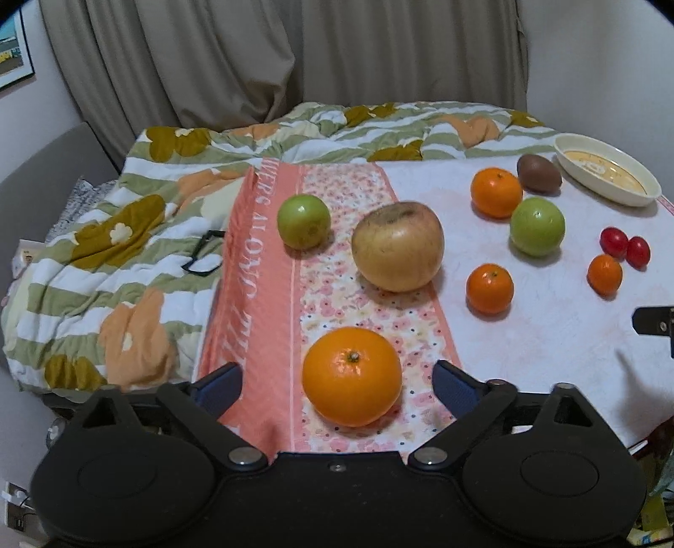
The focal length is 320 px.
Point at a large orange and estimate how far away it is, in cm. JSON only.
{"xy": [352, 375], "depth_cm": 16.1}
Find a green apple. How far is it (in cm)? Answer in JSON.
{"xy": [303, 221], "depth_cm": 27.7}
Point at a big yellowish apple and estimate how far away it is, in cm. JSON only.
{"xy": [398, 247], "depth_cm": 21.1}
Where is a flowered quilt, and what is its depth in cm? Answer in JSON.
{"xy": [127, 253], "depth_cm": 71.5}
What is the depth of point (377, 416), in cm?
16.7
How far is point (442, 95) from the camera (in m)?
1.28
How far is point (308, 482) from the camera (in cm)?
5.4
